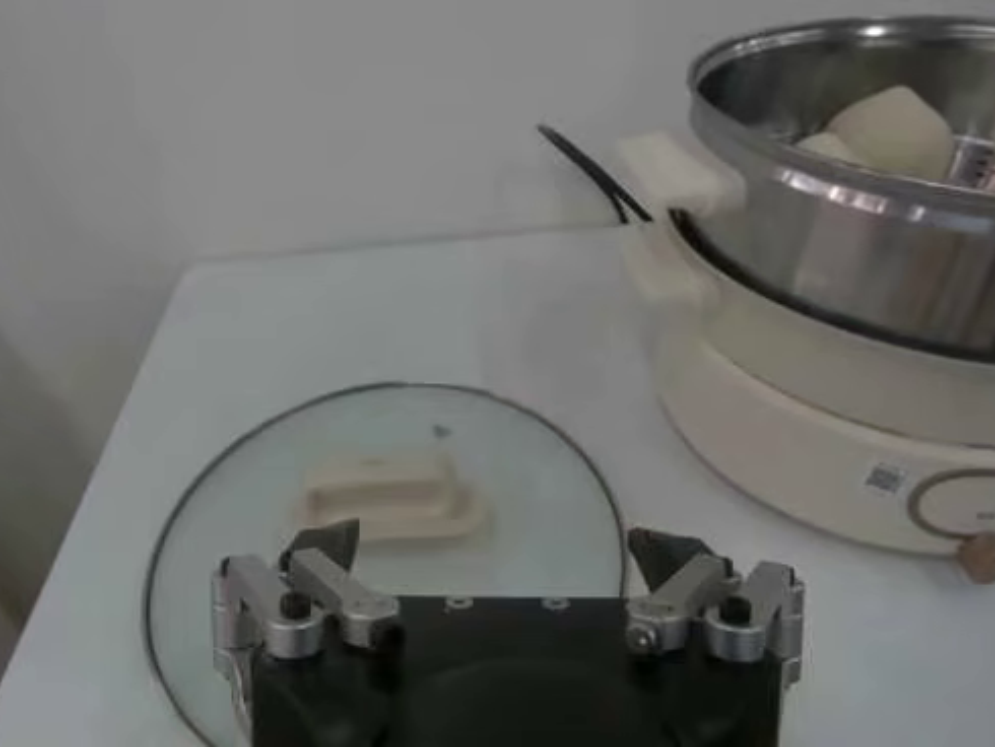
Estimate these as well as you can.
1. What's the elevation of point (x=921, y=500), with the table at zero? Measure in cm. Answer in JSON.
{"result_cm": 5.2}
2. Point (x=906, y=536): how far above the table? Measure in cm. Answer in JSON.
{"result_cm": 2.4}
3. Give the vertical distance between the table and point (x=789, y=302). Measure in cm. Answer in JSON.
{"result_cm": 14.5}
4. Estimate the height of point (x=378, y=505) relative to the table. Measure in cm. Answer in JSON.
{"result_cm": 3.5}
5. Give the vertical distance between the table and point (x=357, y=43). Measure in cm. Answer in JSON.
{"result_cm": 18.9}
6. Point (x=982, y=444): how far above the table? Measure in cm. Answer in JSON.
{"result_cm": 9.3}
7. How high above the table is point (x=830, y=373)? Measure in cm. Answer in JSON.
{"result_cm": 11.4}
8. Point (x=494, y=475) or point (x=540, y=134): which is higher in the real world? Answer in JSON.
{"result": "point (x=540, y=134)"}
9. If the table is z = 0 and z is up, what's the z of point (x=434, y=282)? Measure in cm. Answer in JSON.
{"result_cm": 0.0}
